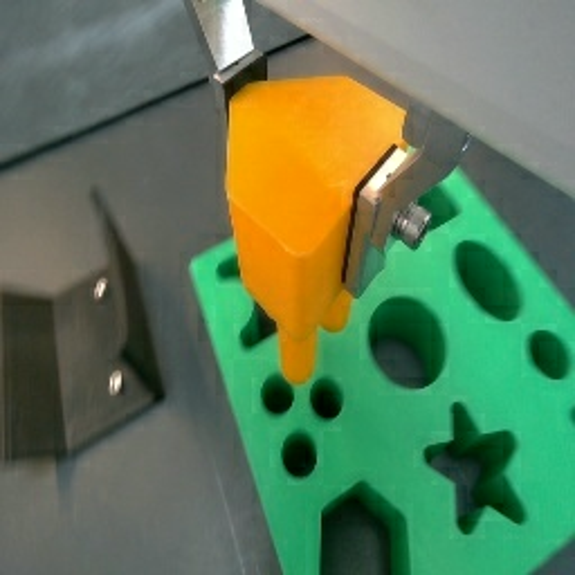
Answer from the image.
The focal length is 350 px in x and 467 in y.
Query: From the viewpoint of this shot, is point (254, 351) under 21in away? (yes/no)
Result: Yes
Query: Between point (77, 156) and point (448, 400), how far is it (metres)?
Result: 0.438
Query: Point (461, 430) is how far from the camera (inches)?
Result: 9.0
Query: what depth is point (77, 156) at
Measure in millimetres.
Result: 418
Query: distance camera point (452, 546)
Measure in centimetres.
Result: 18.8
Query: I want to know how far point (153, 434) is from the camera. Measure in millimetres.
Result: 275
